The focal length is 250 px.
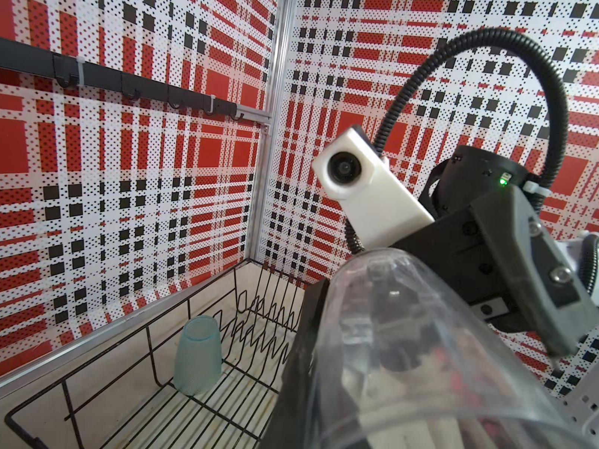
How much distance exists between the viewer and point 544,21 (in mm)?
465

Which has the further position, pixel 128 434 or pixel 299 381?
pixel 128 434

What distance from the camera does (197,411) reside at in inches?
16.61

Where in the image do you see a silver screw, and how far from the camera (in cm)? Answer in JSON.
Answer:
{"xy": [559, 274], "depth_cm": 10.6}

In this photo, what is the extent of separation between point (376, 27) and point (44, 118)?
0.679 meters

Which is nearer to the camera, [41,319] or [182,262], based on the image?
[41,319]

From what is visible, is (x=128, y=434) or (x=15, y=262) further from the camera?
(x=15, y=262)

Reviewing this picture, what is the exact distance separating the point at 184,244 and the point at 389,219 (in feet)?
2.153

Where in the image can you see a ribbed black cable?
[493,34]

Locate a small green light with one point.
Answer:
(502, 181)

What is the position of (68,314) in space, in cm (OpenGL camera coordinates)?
(-45.0, -16.5, -52.1)

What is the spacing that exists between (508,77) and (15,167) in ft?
2.893

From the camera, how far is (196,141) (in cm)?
61.5

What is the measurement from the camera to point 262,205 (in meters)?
0.874

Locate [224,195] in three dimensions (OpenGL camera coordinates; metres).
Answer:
(-0.217, 0.081, -0.758)

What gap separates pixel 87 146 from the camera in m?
0.443

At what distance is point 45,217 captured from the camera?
0.434 m

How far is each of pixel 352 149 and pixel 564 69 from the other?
0.631m

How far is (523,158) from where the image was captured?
0.522m

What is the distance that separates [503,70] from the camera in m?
0.509
